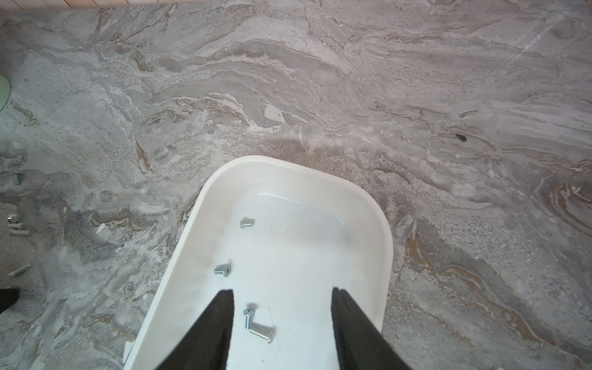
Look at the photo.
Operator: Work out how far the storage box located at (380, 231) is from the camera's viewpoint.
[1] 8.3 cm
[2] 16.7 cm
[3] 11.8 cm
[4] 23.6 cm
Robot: 2
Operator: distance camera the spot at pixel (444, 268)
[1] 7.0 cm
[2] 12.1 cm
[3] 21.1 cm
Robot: 3
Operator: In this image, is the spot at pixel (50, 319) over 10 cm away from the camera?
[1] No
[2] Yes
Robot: 2
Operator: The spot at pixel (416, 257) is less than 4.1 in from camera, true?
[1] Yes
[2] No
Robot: 2
